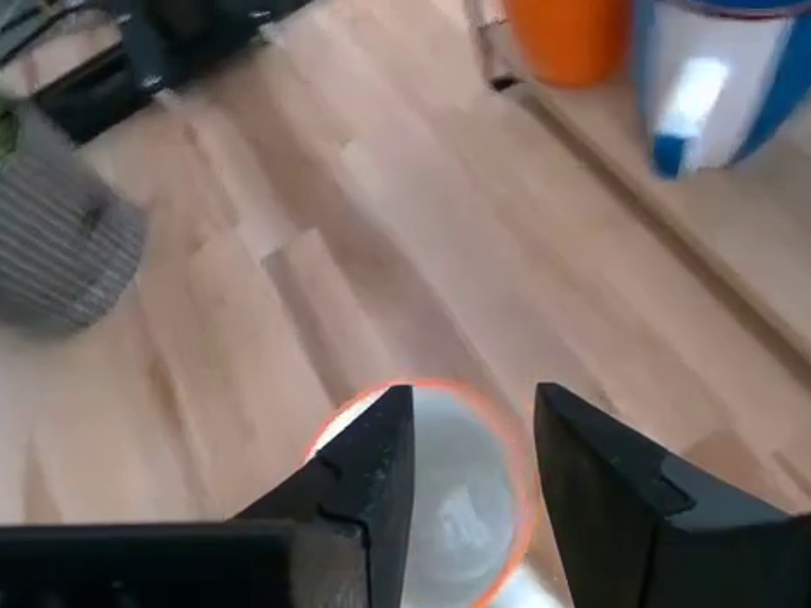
After a 80 mm push forward along its pointing axis, is the end effector still shy of the blue mug seen at column 735, row 57?
(A) No
(B) Yes
Answer: (B) Yes
Tell me the sideways distance I'd have to cover to line up with the blue mug seen at column 735, row 57.
(A) right by 103 mm
(B) left by 103 mm
Answer: (A) right by 103 mm
Vertically, in the tool's frame, how far is it from the tool tip's line to the blue mug seen at column 735, row 57?
(A) down by 72 mm
(B) up by 72 mm
Answer: (B) up by 72 mm
